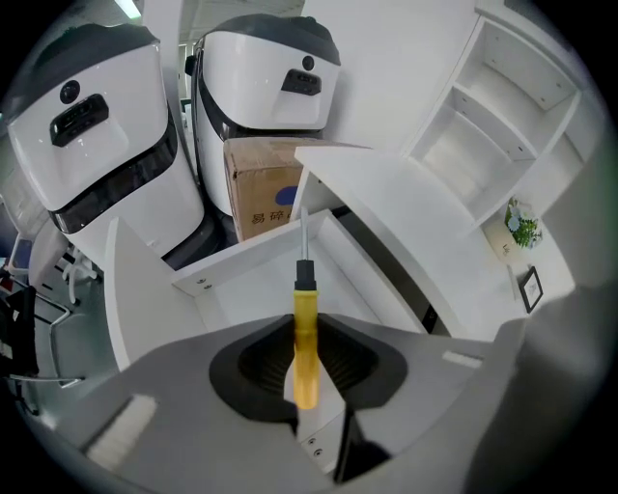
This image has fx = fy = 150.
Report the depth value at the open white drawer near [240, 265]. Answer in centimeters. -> ~24.5 cm.
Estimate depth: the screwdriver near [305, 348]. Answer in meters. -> ~0.097 m.
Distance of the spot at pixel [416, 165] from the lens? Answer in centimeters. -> ~31.1 cm.
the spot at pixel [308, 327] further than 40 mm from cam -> Yes.
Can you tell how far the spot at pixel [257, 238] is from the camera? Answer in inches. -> ~9.1 in.
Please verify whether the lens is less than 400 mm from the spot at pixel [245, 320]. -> Yes.
